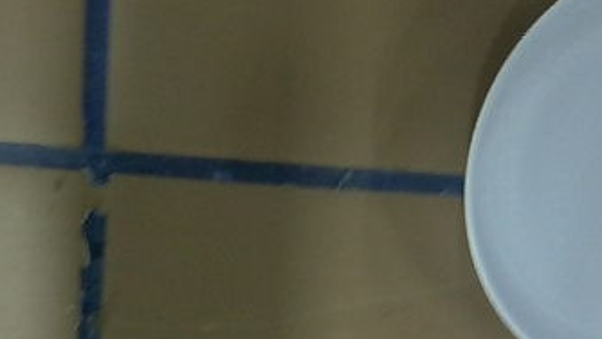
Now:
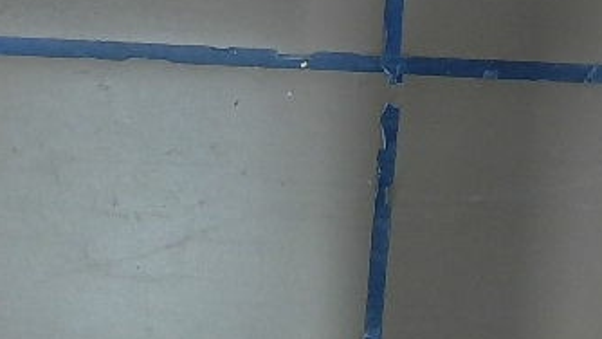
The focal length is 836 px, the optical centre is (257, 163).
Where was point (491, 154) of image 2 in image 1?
[223, 274]
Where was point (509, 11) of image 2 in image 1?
[243, 98]
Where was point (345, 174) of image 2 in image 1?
[34, 299]
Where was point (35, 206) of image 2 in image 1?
out of view
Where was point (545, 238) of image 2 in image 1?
out of view
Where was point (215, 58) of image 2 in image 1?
out of view
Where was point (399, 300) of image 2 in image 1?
out of view
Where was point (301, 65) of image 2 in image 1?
out of view
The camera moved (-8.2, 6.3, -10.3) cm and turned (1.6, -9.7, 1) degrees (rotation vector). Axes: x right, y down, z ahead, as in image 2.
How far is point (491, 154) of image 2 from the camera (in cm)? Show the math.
Match in image 1: (223, 274)
Lens distortion: small
With the camera's turn undone = (223, 274) rotated by (-1.6, 9.7, -1) degrees = (367, 298)
Shift in y = 298 - 154 = 144 px
Pixels from centre = 298 - 163 = 135 px
Depth = (focal length × move down - pixels from centre × move ahead) / shift = (836 × 6.3 - 135 × (-10.3)) / 144 = (5266.8 - (-1390.5)) / 144 = 6657.3 / 144 = 46.2 cm
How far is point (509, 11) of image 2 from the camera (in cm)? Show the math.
Match in image 1: (243, 98)
Lens distortion: small
With the camera's turn undone = (243, 98) rotated by (-1.6, 9.7, -1) degrees = (384, 120)
Shift in x = 384 - 509 = -125 px
Pixels from centre = 384 - 257 = 127 px
Depth = (focal length × move right - pixels from centre × move ahead) / shift = (836 × (-8.2) - 127 × (-10.3)) / (-125) = (-6855.2 - (-1308.1)) / (-125) = -5547.1 / (-125) = 44.4 cm
